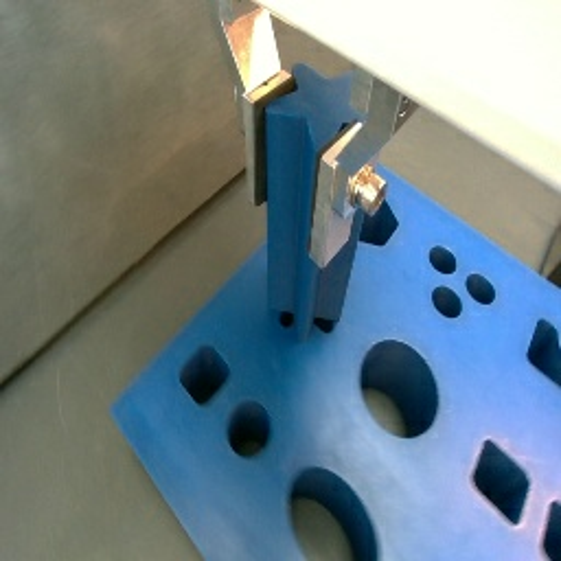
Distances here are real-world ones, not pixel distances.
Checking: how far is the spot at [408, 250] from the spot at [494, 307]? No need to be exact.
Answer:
6 centimeters
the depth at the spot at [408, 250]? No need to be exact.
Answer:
23 centimeters
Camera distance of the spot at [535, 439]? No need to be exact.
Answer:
17 centimeters
